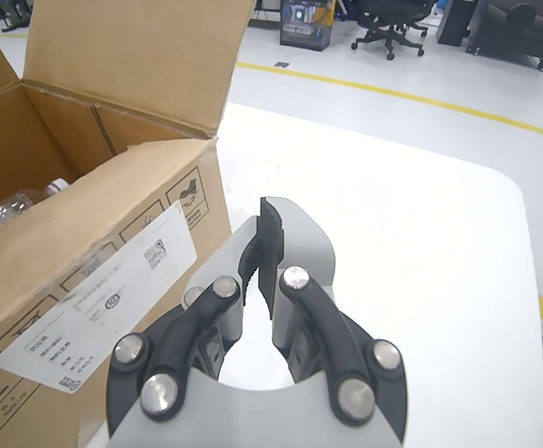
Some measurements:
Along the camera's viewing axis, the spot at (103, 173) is 8.1 in out.
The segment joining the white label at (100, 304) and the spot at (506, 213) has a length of 19.3 in.
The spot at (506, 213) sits 14.3 in from the camera.
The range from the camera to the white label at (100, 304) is 6.3 in.
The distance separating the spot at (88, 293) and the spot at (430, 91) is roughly 98.5 in.
